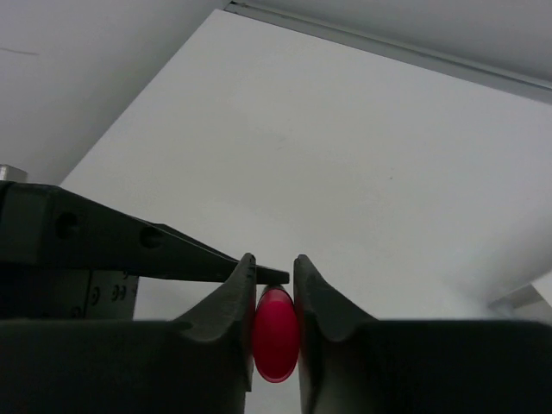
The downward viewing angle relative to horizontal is 61 deg.
